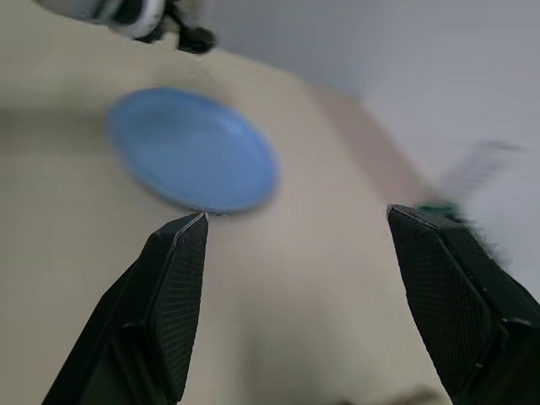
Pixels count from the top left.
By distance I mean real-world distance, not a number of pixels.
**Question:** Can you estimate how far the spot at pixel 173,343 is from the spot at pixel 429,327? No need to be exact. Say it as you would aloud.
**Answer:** six centimetres

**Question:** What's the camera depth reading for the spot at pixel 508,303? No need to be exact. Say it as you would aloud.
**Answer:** six centimetres

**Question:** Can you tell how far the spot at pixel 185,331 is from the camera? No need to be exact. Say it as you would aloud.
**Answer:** eight centimetres

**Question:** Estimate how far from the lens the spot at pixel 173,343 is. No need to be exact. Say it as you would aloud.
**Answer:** seven centimetres

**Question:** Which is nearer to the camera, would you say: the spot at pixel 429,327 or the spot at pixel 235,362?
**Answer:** the spot at pixel 429,327

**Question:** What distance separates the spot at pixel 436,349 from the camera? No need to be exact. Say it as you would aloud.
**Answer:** seven centimetres

